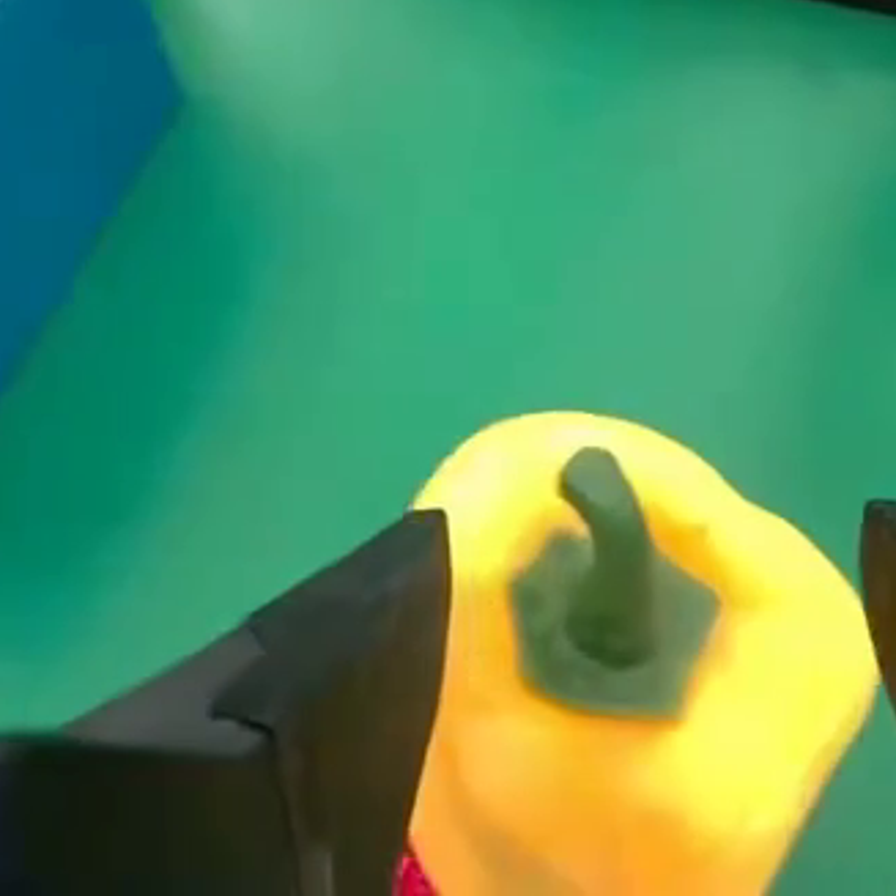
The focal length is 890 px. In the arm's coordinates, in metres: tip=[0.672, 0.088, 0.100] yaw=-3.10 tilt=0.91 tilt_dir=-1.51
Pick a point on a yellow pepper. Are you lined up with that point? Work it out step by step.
Yellow pepper: at (661, 672)
Going straight down, the gripper lands at: (634, 564)
Offset right in the image: about 0.005 m
Offset up in the image: about -0.011 m
Image right, in the arm's axes = (cos(yaw), sin(yaw)) = (cos(-3.10), sin(-3.10)) = (-0.999, -0.042)
Image up, in the arm's axes = (-sin(yaw), cos(yaw)) = (0.042, -0.999)
Move = offset right * image right + offset up * image up = 0.005 * (-0.999, -0.042) + (-0.011) * (0.042, -0.999) = (-0.005, 0.011) m
New position = tip + move = (0.672, 0.088) + (-0.005, 0.011) = (0.667, 0.099) m
Length of the move = sqrt((-0.005)^2 + 0.011^2) = 0.012 m
Lined up (within 0.02 m)? 0.012 < 0.02, so yes
